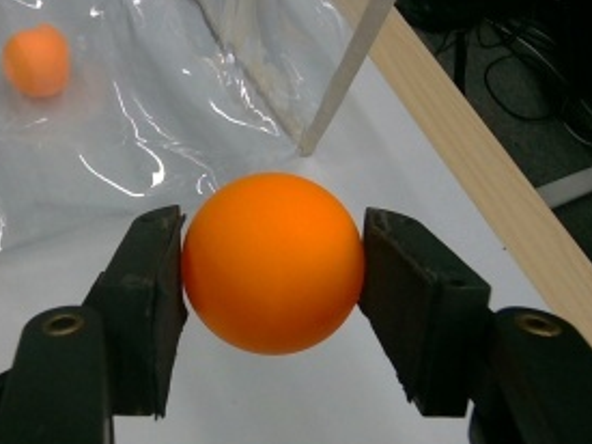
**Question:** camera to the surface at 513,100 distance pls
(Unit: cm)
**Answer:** 156.5 centimetres.

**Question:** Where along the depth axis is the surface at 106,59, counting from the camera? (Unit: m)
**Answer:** 0.311 metres.

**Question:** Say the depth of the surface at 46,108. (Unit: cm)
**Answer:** 27.9 centimetres.

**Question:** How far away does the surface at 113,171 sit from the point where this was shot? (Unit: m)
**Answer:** 0.278 metres.

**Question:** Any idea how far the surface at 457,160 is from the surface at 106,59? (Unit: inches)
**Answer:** 11.7 inches.

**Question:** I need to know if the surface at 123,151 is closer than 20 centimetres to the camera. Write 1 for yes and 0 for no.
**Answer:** 0

